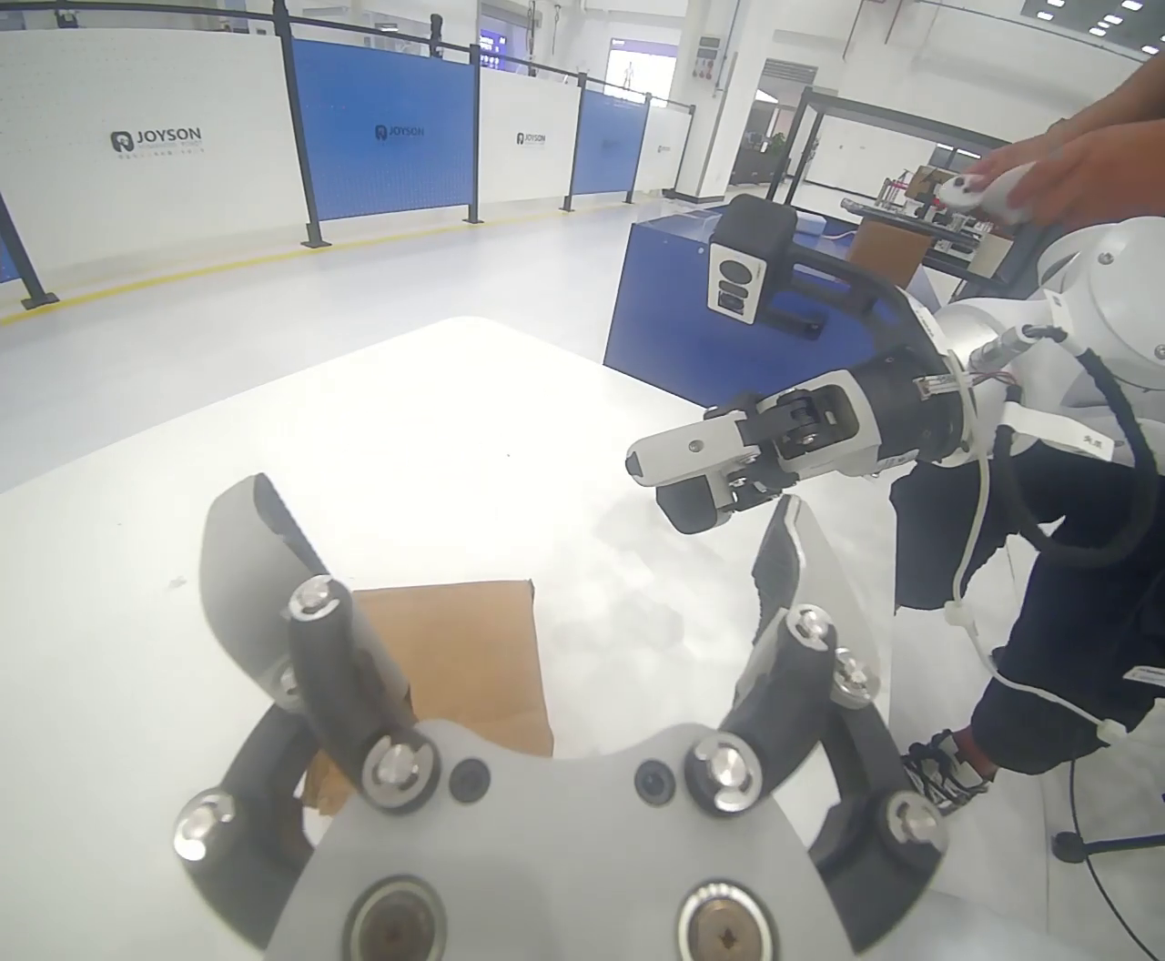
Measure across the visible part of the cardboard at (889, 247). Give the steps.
True size ≈ 8.7 cm
Edges: (857, 232), (920, 263)
Size in the image = sqrt((920 - 857)^2 + (263 - 232)^2) = 70 px
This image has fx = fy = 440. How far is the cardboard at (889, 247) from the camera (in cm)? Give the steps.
Depth = focal length * true size / size in the image = 440 * 8.7 / 70 = 54.7 cm
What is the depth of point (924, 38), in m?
4.622
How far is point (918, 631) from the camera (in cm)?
116.2
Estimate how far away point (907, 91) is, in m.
4.993
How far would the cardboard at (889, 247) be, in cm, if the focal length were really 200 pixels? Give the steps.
Depth = focal length * true size / size in the image = 200 * 8.7 / 70 = 24.9 cm
